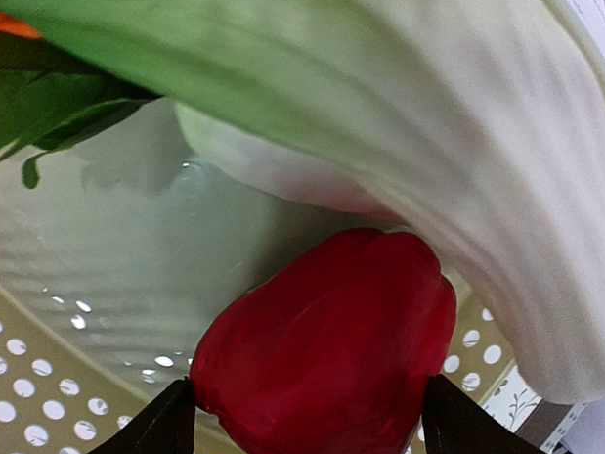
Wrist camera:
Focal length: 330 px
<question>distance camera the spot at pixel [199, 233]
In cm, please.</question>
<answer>About 12.5 cm</answer>
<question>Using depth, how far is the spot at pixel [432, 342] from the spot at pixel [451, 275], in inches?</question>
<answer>About 2.4 in</answer>
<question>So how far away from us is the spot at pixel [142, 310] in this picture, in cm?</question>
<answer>About 12.6 cm</answer>
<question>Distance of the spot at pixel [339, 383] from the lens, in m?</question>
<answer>About 0.074 m</answer>
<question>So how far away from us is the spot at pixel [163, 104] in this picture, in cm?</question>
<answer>About 11.4 cm</answer>
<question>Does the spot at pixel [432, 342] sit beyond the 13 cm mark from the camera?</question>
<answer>No</answer>
